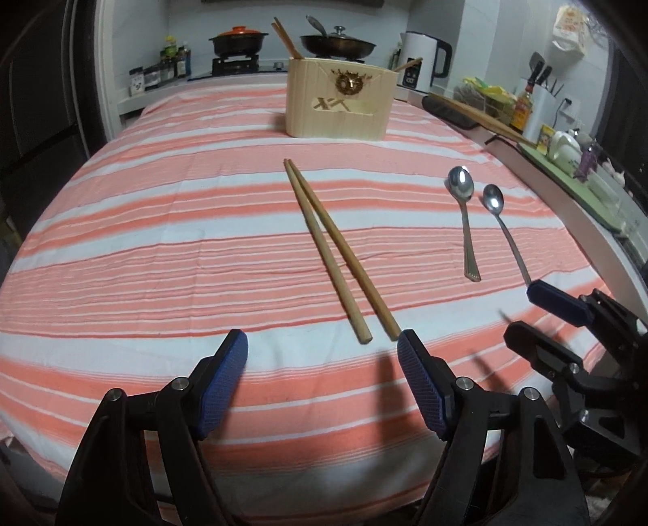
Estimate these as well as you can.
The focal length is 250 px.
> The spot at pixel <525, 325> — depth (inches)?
~3.8 in
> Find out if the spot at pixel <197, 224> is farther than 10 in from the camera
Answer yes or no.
no
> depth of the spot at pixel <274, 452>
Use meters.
~0.092 m
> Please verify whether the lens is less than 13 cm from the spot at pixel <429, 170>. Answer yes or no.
no
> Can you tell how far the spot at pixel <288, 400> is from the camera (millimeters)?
~111 mm
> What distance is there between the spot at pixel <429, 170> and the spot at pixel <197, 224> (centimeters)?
~30.1 cm
